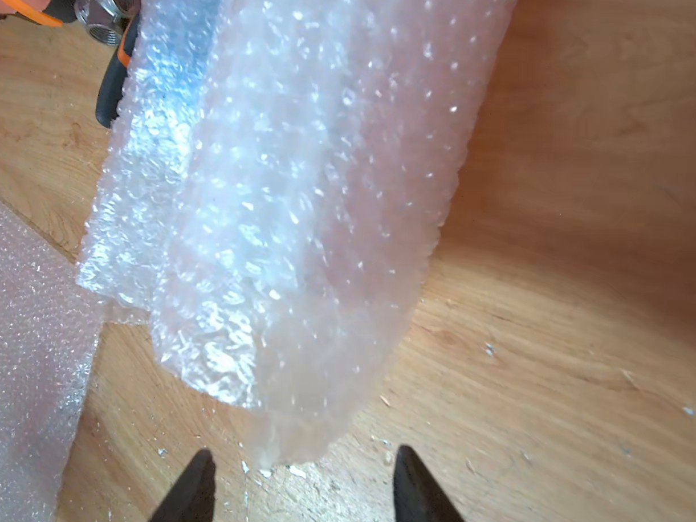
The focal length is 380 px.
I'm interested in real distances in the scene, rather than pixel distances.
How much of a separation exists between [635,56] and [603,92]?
1.4cm

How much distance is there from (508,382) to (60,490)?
34.3cm

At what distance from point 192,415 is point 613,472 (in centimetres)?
20.5

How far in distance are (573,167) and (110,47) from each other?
0.34m

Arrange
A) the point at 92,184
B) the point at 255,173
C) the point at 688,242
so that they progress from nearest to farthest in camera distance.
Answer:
1. the point at 255,173
2. the point at 688,242
3. the point at 92,184

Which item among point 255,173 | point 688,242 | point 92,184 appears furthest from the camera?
point 92,184

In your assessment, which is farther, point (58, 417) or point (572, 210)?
point (58, 417)

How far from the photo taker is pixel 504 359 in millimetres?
158

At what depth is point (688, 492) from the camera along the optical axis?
0.442ft

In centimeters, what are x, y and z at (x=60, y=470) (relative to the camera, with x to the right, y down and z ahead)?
(-23.2, 15.8, 28.7)

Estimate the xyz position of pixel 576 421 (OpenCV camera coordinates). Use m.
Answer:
(0.080, 0.053, 0.148)

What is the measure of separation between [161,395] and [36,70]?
1.111ft

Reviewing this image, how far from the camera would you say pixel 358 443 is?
0.597 feet

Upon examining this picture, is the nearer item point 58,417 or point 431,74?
point 431,74

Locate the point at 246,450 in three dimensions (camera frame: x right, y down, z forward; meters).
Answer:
(-0.057, 0.098, 0.210)

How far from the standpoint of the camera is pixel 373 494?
0.18m

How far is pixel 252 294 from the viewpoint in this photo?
0.11m

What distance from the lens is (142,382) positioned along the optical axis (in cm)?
25.0

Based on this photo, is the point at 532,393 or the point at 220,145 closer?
the point at 220,145

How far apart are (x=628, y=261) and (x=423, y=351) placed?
0.258 feet

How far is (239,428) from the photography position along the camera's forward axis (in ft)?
0.70

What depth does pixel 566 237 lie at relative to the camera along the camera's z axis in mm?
152

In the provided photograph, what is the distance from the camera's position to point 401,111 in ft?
0.37
